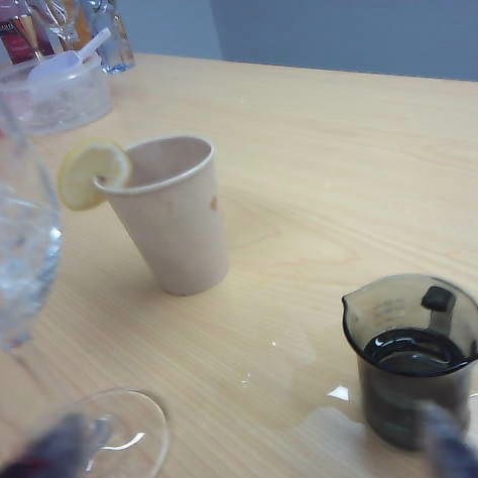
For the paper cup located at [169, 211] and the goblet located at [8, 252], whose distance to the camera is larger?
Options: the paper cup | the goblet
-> the paper cup
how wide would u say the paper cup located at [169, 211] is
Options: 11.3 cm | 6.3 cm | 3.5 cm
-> 6.3 cm
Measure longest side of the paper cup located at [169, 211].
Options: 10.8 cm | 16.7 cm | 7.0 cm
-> 10.8 cm
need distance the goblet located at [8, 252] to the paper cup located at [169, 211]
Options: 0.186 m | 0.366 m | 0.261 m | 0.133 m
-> 0.133 m
